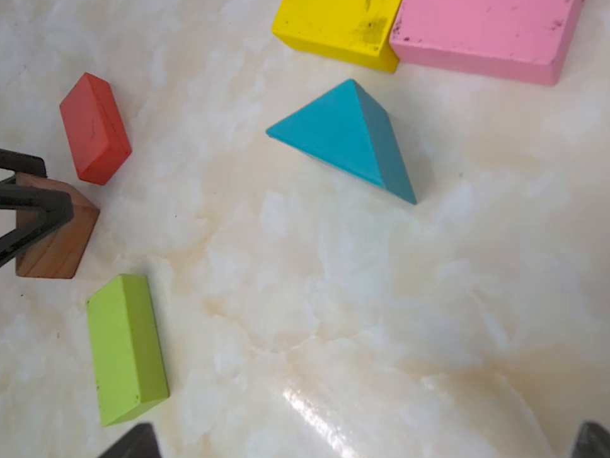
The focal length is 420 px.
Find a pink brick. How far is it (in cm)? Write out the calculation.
Pixel: (486, 24)
Edges: (401, 5), (573, 32)
Apparent size = √((573 − 401)² + (32 − 5)²) = 174 px
Physical size ≈ 6.1 cm
Distance = focal length × physical size / apparent size = 420 × 6.1 / 174 = 14.7 cm
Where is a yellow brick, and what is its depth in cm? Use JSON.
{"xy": [338, 11], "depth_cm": 17.4}
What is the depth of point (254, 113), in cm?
20.7
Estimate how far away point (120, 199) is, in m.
0.244
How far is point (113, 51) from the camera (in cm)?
27.5
